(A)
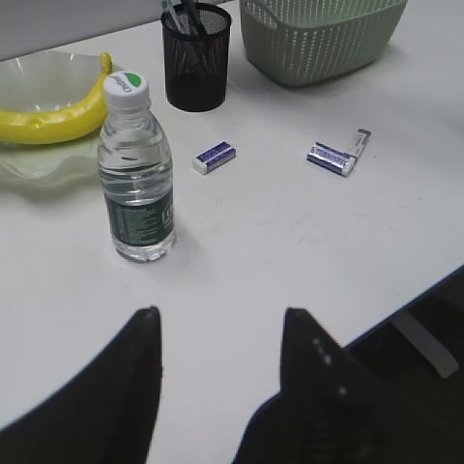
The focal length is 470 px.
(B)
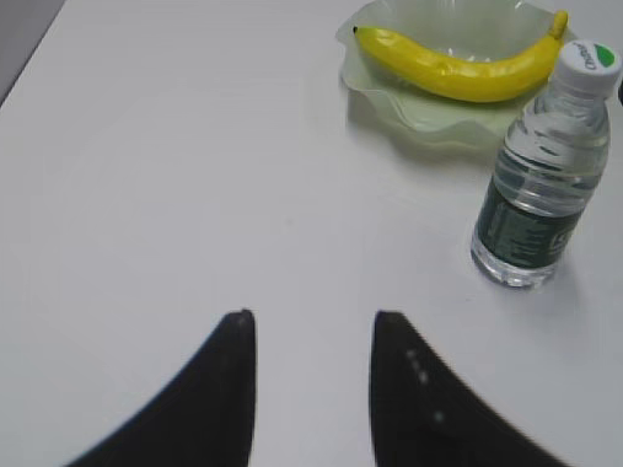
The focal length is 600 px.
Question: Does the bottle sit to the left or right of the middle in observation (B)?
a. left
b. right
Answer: b

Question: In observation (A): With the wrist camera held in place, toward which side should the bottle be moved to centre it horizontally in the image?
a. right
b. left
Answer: a

